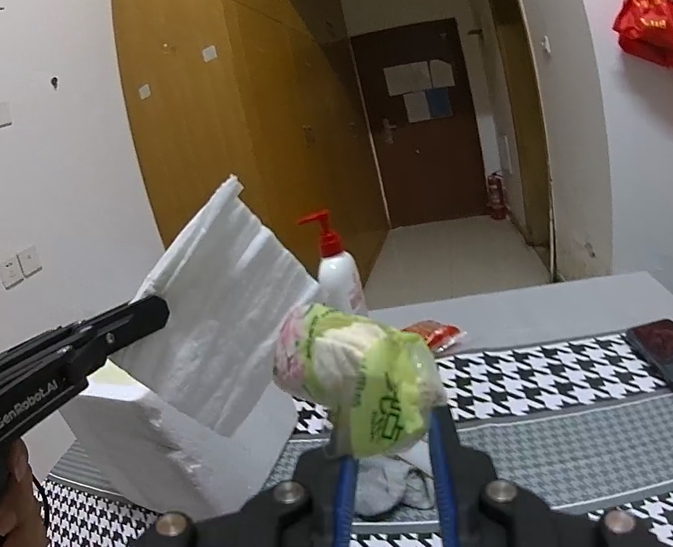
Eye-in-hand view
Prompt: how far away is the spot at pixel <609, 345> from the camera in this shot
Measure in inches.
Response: about 14.9 in

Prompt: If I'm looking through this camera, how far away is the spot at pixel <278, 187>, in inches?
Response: about 65.5 in

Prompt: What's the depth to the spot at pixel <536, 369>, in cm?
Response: about 38.9 cm

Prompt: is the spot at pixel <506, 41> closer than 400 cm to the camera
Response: yes

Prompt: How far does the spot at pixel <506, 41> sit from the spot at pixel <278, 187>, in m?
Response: about 1.939 m

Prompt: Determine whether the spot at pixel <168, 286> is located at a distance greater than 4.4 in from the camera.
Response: yes

